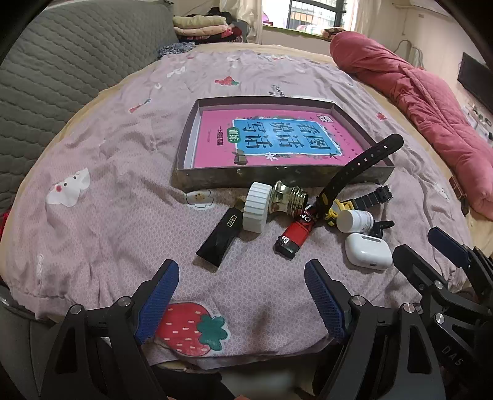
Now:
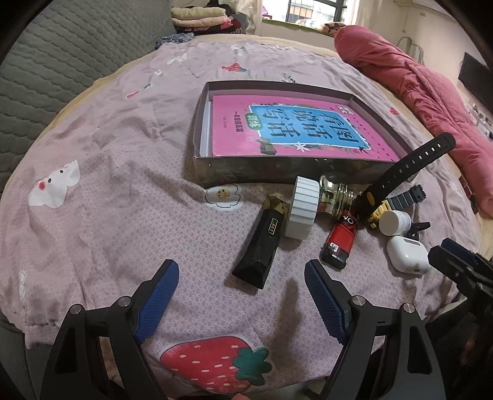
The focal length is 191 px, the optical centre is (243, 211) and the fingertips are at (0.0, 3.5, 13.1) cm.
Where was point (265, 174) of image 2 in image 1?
[232, 181]
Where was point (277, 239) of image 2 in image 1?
[236, 231]
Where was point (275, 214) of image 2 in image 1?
[236, 211]
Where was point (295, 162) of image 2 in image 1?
[258, 170]
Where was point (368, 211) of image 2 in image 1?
[324, 210]
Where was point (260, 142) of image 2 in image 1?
[235, 153]
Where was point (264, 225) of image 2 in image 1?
[224, 220]
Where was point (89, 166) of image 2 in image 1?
[98, 174]
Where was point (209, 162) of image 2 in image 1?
[186, 172]
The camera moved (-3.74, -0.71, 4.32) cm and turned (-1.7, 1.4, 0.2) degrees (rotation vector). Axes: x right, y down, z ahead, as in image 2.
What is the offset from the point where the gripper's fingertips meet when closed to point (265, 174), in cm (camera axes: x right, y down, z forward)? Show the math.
In image 1: (232, 181)
Lens distortion: small
With the camera's turn undone = (232, 181) rotated by (1.7, -1.4, -0.2) degrees = (227, 175)
Shift in x = 227 - 265 = -38 px
Pixels from centre = 227 - 243 = -16 px
Depth = (focal length × move right - pixels from centre × move ahead) / shift = (191 × (-3.74) - (-16) × 4.32) / (-38) = (-714.34 - (-69.12)) / (-38) = -645.22 / (-38) = 17.0 cm
Right of the camera = (x - centre x) × depth / focal length = (265 - 243) × 17.0 / 191 = 2.0 cm
Down from the camera = (y - centre y) × depth / focal length = (174 - 211) × 17.0 / 191 = -3.3 cm
Offset = (right, down, depth) - fingertips = (2.0, -3.3, 17.0) - (0.0, 3.5, 13.1) = (2.0, -6.8, 3.9) cm
Would closing now pinch that exact spot? no
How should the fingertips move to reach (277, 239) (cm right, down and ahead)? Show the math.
In image 1: (236, 231)
Lens distortion: small
With the camera's turn undone = (236, 231) rotated by (1.7, -1.4, -0.2) degrees = (231, 225)
Shift in x = 231 - 277 = -46 px
Pixels from centre = 231 - 243 = -12 px
Depth = (focal length × move right - pixels from centre × move ahead) / shift = (191 × (-3.74) - (-12) × 4.32) / (-46) = (-714.34 - (-51.84)) / (-46) = -662.5 / (-46) = 14.4 cm
Right of the camera = (x - centre x) × depth / focal length = (277 - 243) × 14.4 / 191 = 2.6 cm
Down from the camera = (y - centre y) × depth / focal length = (239 - 211) × 14.4 / 191 = 2.1 cm
Offset = (right, down, depth) - fingertips = (2.6, 2.1, 14.4) - (0.0, 3.5, 13.1) = (2.6, -1.4, 1.3) cm
Would closing now pinch that exact spot? no
